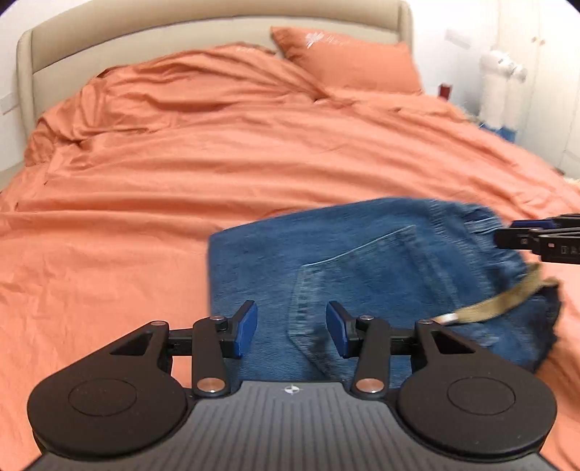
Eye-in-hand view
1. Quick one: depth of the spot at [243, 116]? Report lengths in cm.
From where the picture was taken, the spot at [243, 116] is about 60.2 centimeters away.
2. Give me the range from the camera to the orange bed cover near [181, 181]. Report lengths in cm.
The orange bed cover near [181, 181] appears at a camera distance of 36.6 centimeters.
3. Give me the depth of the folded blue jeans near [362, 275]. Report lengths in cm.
From where the picture was taken, the folded blue jeans near [362, 275] is about 21.3 centimeters away.
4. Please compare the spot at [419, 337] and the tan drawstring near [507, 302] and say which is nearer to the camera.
Of the spot at [419, 337] and the tan drawstring near [507, 302], the camera is closer to the spot at [419, 337].
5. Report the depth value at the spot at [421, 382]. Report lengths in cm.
The range from the camera to the spot at [421, 382] is 5.7 centimeters.
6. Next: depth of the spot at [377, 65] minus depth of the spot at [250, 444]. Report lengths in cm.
The camera's distance to the spot at [377, 65] is greater than its distance to the spot at [250, 444] by 87.0 centimeters.
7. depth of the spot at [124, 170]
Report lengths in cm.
From where the picture was taken, the spot at [124, 170] is about 40.6 centimeters away.
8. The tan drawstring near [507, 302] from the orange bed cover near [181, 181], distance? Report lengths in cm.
Taking depth into account, the tan drawstring near [507, 302] and the orange bed cover near [181, 181] are 42.4 centimeters apart.
